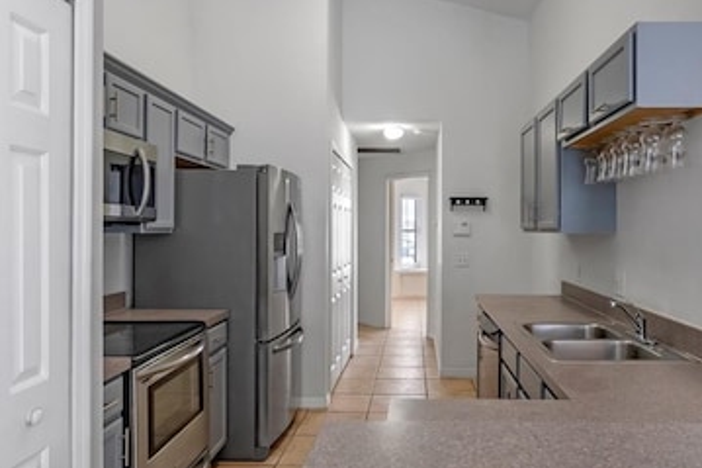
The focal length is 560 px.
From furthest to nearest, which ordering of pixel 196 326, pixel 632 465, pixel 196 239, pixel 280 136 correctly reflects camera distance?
1. pixel 280 136
2. pixel 196 239
3. pixel 196 326
4. pixel 632 465

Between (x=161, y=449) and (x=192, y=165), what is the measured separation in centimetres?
191

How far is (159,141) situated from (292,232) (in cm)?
106

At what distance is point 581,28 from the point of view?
11.7ft

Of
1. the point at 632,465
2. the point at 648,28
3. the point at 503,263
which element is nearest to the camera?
the point at 632,465

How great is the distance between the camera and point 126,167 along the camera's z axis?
8.83 feet

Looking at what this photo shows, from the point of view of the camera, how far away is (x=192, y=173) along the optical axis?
3505 millimetres

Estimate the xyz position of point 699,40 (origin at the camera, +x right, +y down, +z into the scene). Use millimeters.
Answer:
(1256, -698, 1891)

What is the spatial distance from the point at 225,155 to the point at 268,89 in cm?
63

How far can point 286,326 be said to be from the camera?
383cm

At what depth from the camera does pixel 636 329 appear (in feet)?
8.40

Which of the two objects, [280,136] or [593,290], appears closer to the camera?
[593,290]

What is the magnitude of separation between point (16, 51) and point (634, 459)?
162cm

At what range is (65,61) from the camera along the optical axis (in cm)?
166

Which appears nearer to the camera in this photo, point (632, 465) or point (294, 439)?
point (632, 465)

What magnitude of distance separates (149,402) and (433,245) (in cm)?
455

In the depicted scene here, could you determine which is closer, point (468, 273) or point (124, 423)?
point (124, 423)

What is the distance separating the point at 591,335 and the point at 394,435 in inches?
87.5

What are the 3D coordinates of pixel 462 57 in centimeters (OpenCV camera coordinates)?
(108, -169, 525)

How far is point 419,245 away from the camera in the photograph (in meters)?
11.6

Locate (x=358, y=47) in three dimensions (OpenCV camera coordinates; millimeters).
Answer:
(98, -1781, 5357)

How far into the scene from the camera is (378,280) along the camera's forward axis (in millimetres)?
8316

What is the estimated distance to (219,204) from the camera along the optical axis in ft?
11.3
